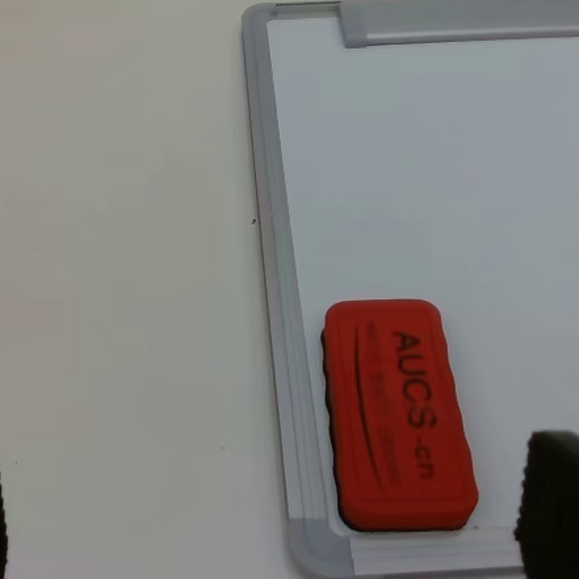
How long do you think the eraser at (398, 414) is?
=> That's around 11 cm.
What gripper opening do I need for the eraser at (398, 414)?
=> 6 cm or so.
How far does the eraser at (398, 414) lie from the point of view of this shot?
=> About 35 cm.
